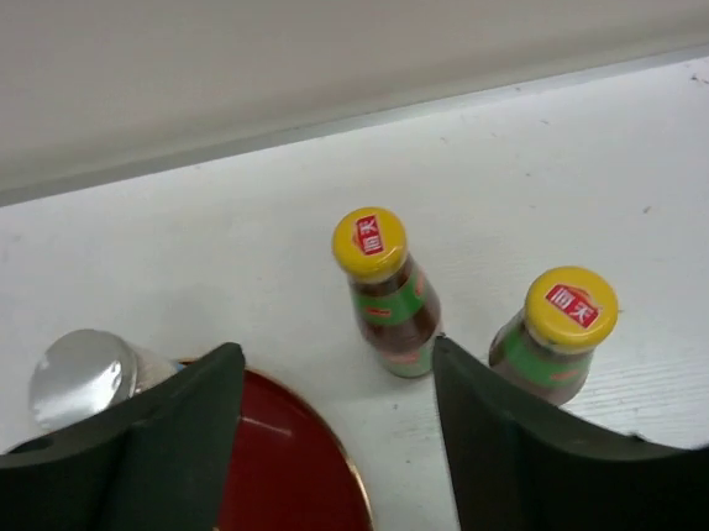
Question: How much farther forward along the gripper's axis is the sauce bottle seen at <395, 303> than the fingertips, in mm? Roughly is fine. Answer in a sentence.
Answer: I'd say 69 millimeters.

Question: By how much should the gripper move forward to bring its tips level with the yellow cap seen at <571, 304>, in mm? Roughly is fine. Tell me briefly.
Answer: Looks like 31 millimeters.

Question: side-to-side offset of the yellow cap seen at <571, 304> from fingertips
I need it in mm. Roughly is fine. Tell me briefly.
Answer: Maybe 87 millimeters to the right.

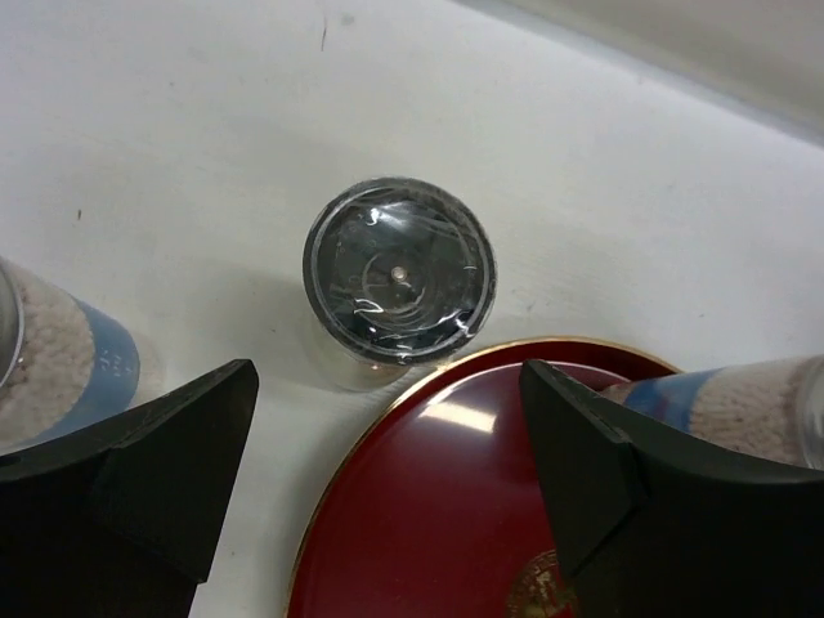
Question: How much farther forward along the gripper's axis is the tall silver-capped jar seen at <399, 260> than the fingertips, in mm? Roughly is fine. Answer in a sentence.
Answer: I'd say 32 millimeters.

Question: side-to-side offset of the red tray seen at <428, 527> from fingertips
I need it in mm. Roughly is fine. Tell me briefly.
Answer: Maybe 18 millimeters to the right.

